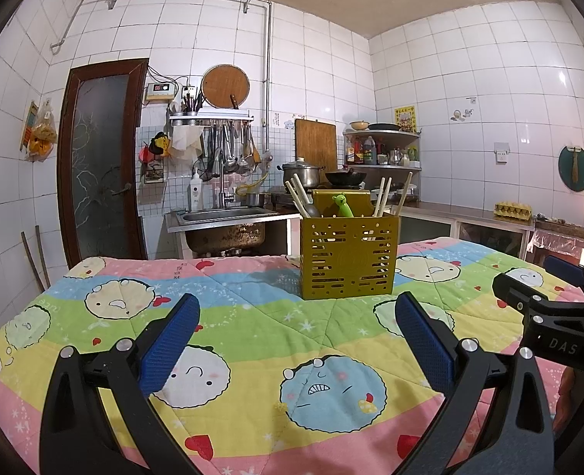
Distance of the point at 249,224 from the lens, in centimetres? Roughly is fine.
124 centimetres
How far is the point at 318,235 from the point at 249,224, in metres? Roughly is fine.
0.94 metres
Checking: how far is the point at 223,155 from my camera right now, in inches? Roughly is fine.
58 inches
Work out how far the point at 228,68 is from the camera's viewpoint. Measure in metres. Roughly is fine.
1.40 metres
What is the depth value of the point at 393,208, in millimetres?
1708 millimetres
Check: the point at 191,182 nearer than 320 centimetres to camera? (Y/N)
Y
